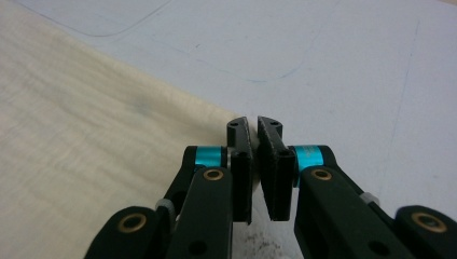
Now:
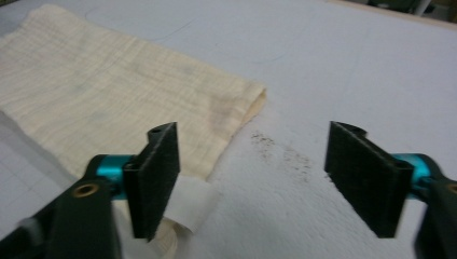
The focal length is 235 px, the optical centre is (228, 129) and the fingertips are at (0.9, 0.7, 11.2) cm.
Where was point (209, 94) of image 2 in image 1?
[174, 159]
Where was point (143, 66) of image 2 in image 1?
[71, 95]
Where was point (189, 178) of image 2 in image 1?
out of view
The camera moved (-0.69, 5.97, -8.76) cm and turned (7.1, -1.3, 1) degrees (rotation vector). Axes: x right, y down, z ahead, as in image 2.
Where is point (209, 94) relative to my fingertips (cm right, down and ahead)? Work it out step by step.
In image 1: (174, 159)
Lens distortion: small
Without the rotation = (174, 159) rotated by (-7.1, 1.3, -1) degrees = (179, 190)
Disparity in y = 190 - 94 = 96 px
Pixels from centre = 190 - 129 = 61 px
Depth = (focal length × move down - pixels from centre × move ahead) / disparity = (235 × 5.97 - 61 × (-8.76)) / 96 = (1402.95 - (-534.36)) / 96 = 1937.31 / 96 = 20.2 cm
Right of the camera = (x - centre x) × depth / focal length = (209 - 228) × 20.2 / 235 = -1.6 cm
Down from the camera = (y - centre y) × depth / focal length = (94 - 129) × 20.2 / 235 = -3.0 cm
Offset = (right, down, depth) - fingertips = (-1.6, -3.0, 20.2) - (0.9, 0.7, 11.2) = (-2.5, -3.7, 9.0) cm
If I closed now, would that point be between the fingertips? no
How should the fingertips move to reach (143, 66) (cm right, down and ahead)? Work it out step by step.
In image 1: (71, 95)
Lens distortion: small
Without the rotation = (71, 95) rotated by (-7.1, 1.3, -1) degrees = (80, 127)
Disparity in x = 80 - 143 = -63 px
Pixels from centre = 80 - 228 = -148 px
Depth = (focal length × move right - pixels from centre × move ahead) / disparity = (235 × (-0.69) - (-148) × (-8.76)) / (-63) = (-162.15 - 1296.48) / (-63) = -1458.63 / (-63) = 23.2 cm
Right of the camera = (x - centre x) × depth / focal length = (143 - 228) × 23.2 / 235 = -8.4 cm
Down from the camera = (y - centre y) × depth / focal length = (66 - 129) × 23.2 / 235 = -6.2 cm
Offset = (right, down, depth) - fingertips = (-8.4, -6.2, 23.2) - (0.9, 0.7, 11.2) = (-9.3, -6.9, 12.0) cm
If I closed now, would that point be between the fingertips? no
